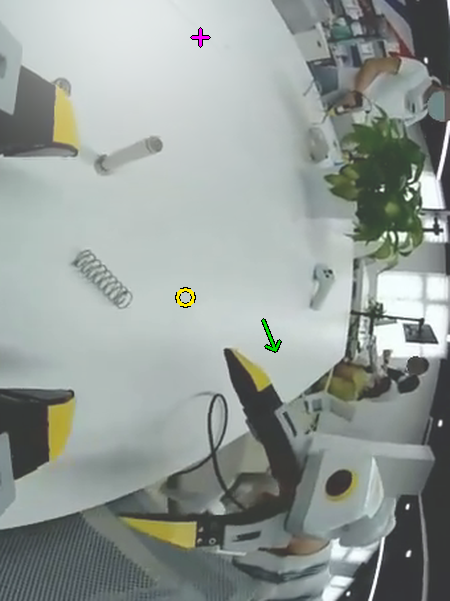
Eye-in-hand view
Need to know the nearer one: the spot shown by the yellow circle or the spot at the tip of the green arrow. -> The spot shown by the yellow circle.
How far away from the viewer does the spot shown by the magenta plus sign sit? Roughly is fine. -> 253 mm.
